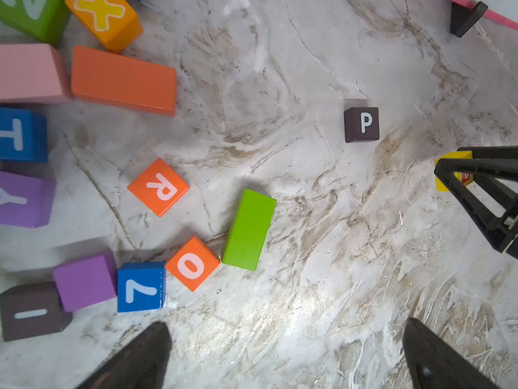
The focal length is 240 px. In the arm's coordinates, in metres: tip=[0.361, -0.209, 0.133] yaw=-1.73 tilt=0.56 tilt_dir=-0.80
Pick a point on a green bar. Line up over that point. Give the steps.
Green bar: at (248, 229)
Going straight down, the gripper lands at: (241, 259)
Error right in the image ≈ 0.006 m
Error up in the image ≈ 0.022 m
Image right, in the arm's axes = (cos(yaw), sin(yaw)) = (cos(-1.73), sin(-1.73)) = (-0.159, -0.987)
Image up, in the arm's axes = (-sin(yaw), cos(yaw)) = (0.987, -0.159)
Move = error right × image right + error up × image up = 0.006 × (-0.159, -0.987) + 0.022 × (0.987, -0.159) = (0.021, -0.009) m
Target = tip + move = (0.361, -0.209) + (0.021, -0.009) = (0.382, -0.218) m
Distance to move = √(0.021² + (-0.009)²) = 0.023 m
Already lined up (within 0.02 m)? 0.023 ≥ 0.02, so no
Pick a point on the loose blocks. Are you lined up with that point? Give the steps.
Loose blocks: at (8, 198)
Going straight down, the gripper lands at: (241, 259)
Error right in the image ≈ -0.141 m
Error up in the image ≈ 0.049 m
Image right, in the arm's axes = (cos(yaw), sin(yaw)) = (cos(-1.73), sin(-1.73)) = (-0.159, -0.987)
Image up, in the arm's axes = (-sin(yaw), cos(yaw)) = (0.987, -0.159)
Move = error right × image right + error up × image up = -0.141 × (-0.159, -0.987) + 0.049 × (0.987, -0.159) = (0.071, 0.131) m
Target = tip + move = (0.361, -0.209) + (0.071, 0.131) = (0.432, -0.078) m
Distance to move = √(0.071² + 0.131²) = 0.149 m
Lined up (within 0.02 m)? 0.149 ≥ 0.02, so no
